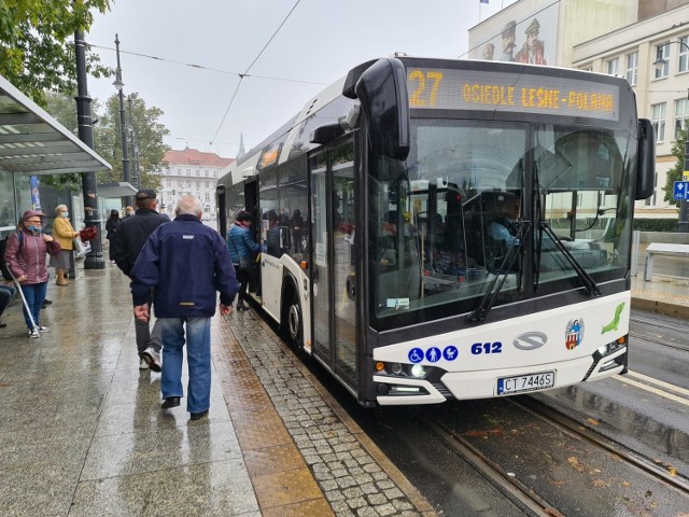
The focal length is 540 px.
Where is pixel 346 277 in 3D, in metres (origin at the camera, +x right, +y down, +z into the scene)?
(0.01, 0.16, 4.48)

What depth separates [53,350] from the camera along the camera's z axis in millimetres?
6664

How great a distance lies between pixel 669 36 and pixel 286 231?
38.3m

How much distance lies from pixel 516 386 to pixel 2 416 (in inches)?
166

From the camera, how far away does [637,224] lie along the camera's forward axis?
30797mm

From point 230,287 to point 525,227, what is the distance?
2406 millimetres

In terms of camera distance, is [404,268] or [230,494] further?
[404,268]

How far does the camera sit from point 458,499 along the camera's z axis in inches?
137

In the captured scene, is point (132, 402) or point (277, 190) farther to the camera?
point (277, 190)

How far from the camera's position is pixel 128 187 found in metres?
21.2

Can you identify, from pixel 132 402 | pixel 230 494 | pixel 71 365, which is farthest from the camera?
pixel 71 365

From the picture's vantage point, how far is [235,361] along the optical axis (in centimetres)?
617

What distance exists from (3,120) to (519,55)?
50.3 m

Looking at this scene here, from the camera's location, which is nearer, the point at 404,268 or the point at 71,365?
the point at 404,268

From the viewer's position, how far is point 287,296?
673cm

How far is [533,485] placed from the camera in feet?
11.9

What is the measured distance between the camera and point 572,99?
420 centimetres

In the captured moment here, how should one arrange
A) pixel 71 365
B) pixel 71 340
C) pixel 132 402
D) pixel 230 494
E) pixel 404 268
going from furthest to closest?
1. pixel 71 340
2. pixel 71 365
3. pixel 132 402
4. pixel 404 268
5. pixel 230 494

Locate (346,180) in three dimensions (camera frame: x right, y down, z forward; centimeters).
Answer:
(1, -63, 436)

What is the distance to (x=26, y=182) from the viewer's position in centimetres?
1195

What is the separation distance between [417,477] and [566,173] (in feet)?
8.37

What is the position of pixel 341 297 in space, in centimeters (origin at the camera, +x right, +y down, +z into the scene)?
(-2, 34, 462)

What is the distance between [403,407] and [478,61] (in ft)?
10.2
